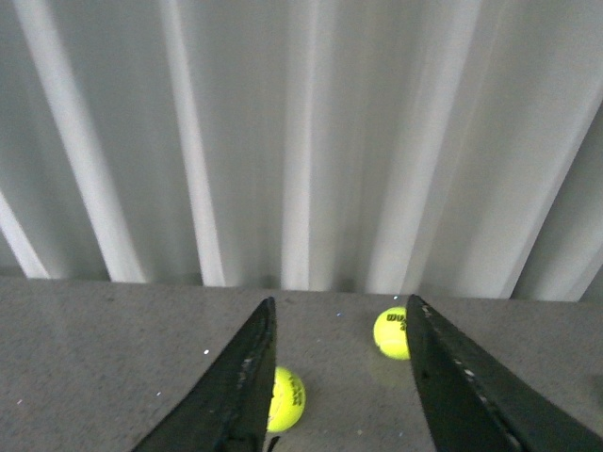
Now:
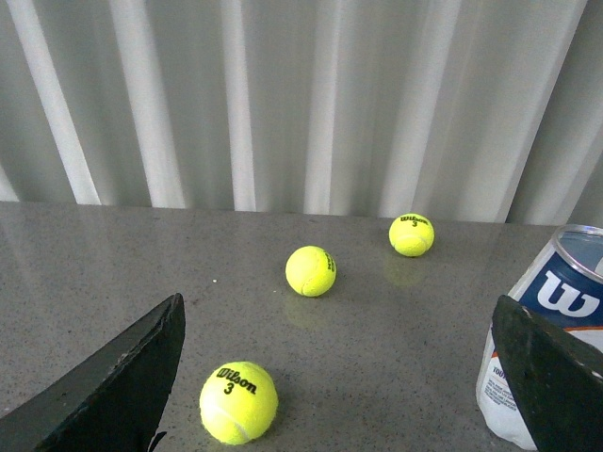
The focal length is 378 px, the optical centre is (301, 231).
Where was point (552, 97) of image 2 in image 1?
[570, 170]
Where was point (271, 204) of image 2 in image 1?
[244, 277]
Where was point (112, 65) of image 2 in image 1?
[49, 133]
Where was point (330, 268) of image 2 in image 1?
[296, 403]
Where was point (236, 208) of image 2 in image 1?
[204, 282]
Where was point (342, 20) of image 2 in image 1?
[317, 88]
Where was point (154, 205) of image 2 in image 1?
[112, 279]
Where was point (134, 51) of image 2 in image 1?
[69, 122]
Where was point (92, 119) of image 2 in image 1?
[32, 190]
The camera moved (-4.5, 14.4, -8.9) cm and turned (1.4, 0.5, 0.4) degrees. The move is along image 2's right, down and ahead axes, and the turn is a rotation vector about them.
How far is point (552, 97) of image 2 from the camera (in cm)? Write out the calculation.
Same point in image 1: (570, 170)
Lens distortion: small
Without the rotation = (570, 170) rotated by (-1.4, -0.5, -0.4) degrees = (564, 178)
Shift in y = 178 - 97 = 81 px
Pixels from centre = 178 - 231 = -53 px
Depth = (focal length * move down - pixels from centre * move ahead) / shift = (378 * 14.4 - (-53) * (-8.9)) / 81 = (5443.2 - 471.7) / 81 = 4971.5 / 81 = 61.4 cm
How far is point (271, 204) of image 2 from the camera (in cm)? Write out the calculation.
Same point in image 1: (244, 277)
Lens distortion: small
Without the rotation = (244, 277) rotated by (-1.4, -0.5, -0.4) degrees = (241, 287)
Shift in y = 287 - 204 = 83 px
Pixels from centre = 287 - 231 = 56 px
Depth = (focal length * move down - pixels from centre * move ahead) / shift = (378 * 14.4 - 56 * (-8.9)) / 83 = (5443.2 - (-498.4)) / 83 = 5941.6 / 83 = 71.6 cm
